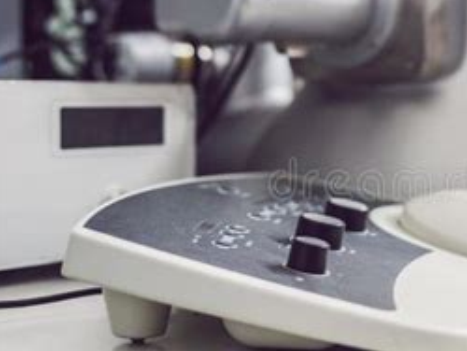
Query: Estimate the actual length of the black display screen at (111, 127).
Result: 0.3 feet or so.
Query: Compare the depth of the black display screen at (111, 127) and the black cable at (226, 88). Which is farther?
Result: The black cable, it's more distant.
